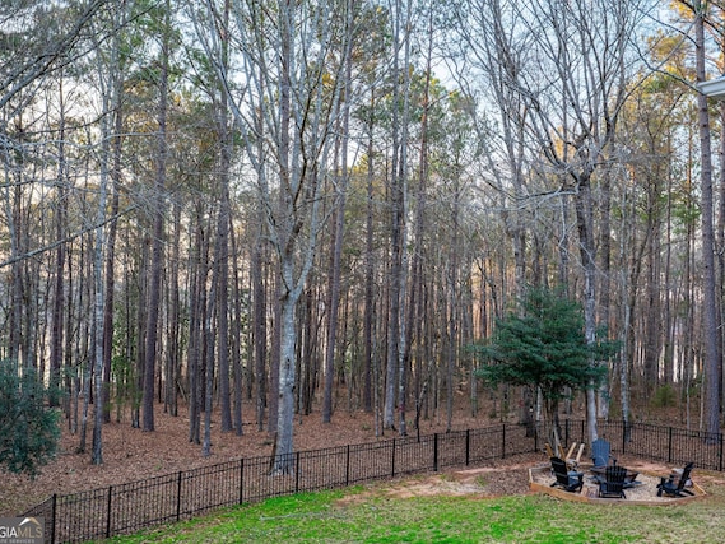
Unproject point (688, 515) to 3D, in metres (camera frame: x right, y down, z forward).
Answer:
(4.97, 3.71, 9.14)

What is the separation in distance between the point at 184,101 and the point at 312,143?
8803 millimetres

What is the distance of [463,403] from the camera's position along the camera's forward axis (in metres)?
31.8

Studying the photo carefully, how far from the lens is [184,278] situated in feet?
116

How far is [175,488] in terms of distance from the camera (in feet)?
41.0

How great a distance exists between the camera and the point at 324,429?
2102 cm

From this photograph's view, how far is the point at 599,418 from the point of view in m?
20.8

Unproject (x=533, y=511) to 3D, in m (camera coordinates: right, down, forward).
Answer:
(2.75, 3.85, 9.68)

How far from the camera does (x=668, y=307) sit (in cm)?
2823

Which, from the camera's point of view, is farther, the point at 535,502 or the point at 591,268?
the point at 591,268

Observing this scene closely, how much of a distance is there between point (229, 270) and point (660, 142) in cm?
1967

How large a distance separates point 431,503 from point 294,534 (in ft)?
9.51

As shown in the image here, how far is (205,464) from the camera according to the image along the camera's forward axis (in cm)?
1478

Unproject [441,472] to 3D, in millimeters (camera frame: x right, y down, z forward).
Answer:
(1798, 4550, 13719)

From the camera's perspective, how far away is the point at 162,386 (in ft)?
115

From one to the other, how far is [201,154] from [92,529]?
1157cm

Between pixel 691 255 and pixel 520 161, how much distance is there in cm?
1760

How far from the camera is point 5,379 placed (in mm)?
10421

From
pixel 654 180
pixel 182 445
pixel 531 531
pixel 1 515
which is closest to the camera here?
pixel 531 531

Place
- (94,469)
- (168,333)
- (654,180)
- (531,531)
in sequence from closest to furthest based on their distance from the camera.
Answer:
(531,531) < (94,469) < (654,180) < (168,333)

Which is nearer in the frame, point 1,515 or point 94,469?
point 1,515

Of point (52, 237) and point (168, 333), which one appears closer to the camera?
point (52, 237)

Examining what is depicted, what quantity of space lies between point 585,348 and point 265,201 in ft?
26.4
